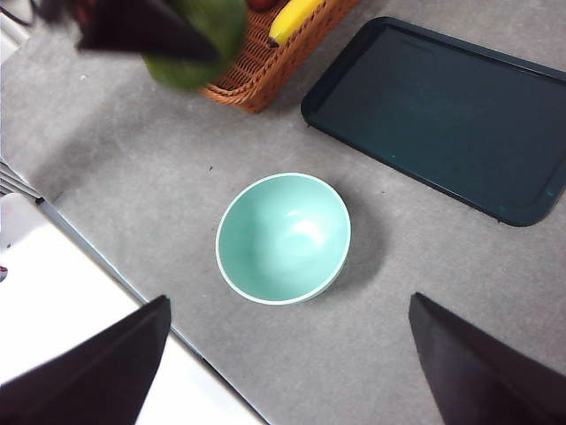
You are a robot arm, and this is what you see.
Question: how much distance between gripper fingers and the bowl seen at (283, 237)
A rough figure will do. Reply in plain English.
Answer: 271 mm in a straight line.

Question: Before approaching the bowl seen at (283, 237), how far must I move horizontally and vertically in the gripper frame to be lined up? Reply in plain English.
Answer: Move 7 mm left and 95 mm down.

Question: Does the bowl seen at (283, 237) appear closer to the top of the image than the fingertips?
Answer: Yes.

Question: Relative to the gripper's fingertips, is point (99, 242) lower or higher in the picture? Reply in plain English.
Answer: Point (99, 242) is higher in the picture.

